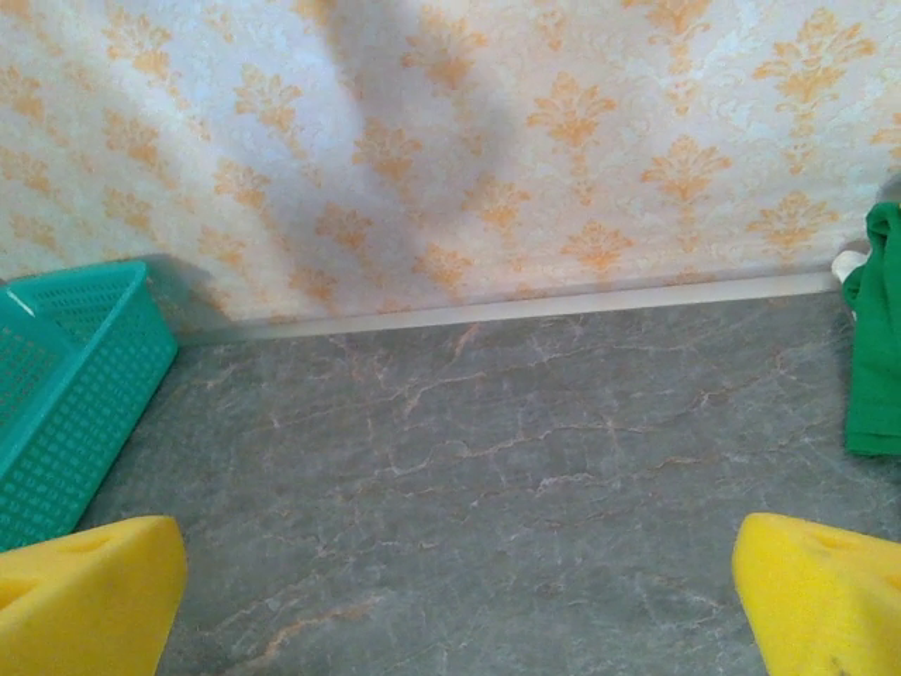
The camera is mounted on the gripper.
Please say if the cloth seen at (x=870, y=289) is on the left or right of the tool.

To line up with the cloth seen at (x=870, y=289), the gripper must shift right.

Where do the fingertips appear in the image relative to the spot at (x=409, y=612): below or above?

In the image, the fingertips are above the spot at (x=409, y=612).

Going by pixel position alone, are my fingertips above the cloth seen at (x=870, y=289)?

No.

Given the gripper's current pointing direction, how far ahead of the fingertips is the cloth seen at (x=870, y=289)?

Looking down the gripper's axis, the fingertips are behind the cloth seen at (x=870, y=289) by 258 millimeters.

